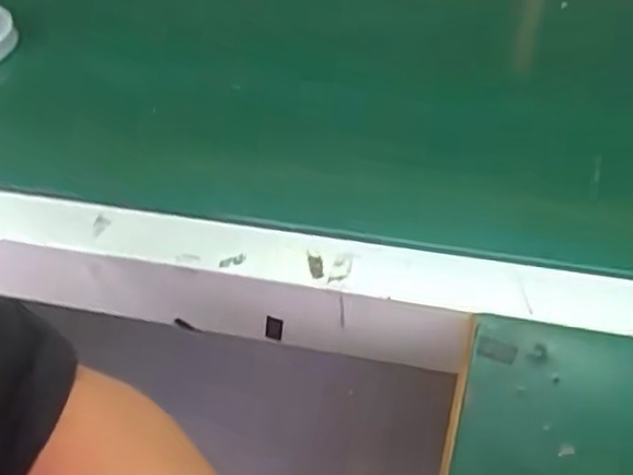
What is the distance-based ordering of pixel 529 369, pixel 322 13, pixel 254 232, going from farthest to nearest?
pixel 322 13 > pixel 254 232 > pixel 529 369

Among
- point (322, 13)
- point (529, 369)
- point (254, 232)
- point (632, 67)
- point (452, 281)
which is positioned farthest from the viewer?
point (632, 67)

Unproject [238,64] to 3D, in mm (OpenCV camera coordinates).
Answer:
(-90, -200, 874)

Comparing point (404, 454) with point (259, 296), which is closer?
point (259, 296)

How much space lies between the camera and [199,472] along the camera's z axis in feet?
0.911

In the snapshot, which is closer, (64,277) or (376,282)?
(376,282)

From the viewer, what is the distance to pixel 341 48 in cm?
85.3

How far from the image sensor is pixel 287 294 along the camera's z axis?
0.415 meters

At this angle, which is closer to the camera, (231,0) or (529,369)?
(529,369)

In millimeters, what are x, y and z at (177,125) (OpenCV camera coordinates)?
(-185, -149, 1004)

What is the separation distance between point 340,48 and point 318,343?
0.503m

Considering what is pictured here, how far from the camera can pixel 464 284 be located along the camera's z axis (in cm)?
39.7

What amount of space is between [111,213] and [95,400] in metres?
0.173

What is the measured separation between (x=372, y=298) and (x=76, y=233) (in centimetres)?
18.5

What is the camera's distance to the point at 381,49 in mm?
834

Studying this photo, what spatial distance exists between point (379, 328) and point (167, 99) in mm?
672

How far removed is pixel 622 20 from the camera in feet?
2.705

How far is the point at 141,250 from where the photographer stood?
1.423 ft

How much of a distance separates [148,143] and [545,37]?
1.808ft

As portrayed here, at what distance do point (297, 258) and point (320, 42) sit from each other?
485 millimetres

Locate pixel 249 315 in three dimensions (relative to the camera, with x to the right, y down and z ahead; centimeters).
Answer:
(-4.0, 4.7, 43.8)

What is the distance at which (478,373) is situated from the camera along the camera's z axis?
363mm

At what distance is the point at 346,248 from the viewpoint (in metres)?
0.427
